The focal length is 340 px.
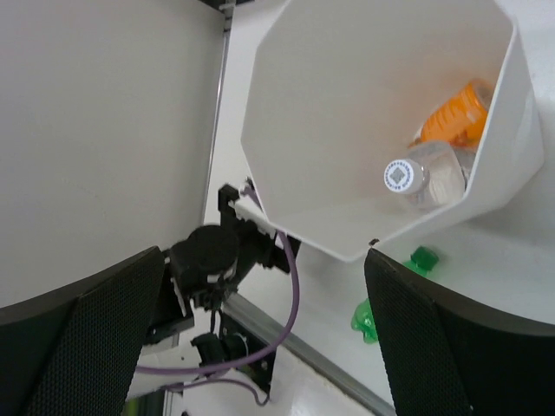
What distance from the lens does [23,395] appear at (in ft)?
0.227

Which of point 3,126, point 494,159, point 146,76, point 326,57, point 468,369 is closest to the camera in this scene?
point 468,369

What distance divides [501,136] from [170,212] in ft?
2.773

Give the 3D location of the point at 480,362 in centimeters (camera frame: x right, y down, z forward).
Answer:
(3.9, 2.8, 6.4)

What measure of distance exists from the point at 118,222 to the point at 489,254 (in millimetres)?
785

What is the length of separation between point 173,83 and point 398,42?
2.159ft

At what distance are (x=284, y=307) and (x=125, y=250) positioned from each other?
17.86 inches

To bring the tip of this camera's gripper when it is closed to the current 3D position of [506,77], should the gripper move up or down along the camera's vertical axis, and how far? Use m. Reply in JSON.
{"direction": "up", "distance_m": 0.088}

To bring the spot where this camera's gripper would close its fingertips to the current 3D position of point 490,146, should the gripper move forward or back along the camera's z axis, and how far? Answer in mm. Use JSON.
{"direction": "forward", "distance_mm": 40}

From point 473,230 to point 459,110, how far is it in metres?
0.163

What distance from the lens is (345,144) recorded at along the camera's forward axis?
0.401 metres

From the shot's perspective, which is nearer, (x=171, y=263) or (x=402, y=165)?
(x=402, y=165)

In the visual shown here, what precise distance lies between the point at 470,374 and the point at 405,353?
0.035 m

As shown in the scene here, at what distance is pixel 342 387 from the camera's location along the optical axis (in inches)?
23.13

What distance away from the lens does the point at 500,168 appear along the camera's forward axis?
0.230 m

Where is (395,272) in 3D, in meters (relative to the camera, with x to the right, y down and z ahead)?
(0.038, 0.019, 0.110)

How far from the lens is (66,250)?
777 millimetres

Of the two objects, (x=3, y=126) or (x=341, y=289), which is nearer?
(x=341, y=289)

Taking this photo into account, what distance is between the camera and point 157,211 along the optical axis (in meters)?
0.903

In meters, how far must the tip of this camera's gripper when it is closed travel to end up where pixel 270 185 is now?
0.177

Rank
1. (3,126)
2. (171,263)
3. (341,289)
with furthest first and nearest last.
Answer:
(3,126)
(341,289)
(171,263)

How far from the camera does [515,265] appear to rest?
0.402 m

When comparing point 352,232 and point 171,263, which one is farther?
point 171,263

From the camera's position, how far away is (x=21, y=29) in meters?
0.628

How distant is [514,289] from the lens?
402 mm

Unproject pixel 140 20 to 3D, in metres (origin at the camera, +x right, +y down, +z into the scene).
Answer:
(-0.309, -0.434, 0.755)

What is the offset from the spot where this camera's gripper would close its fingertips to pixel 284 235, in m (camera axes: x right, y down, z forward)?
(0.015, 0.013, 0.302)
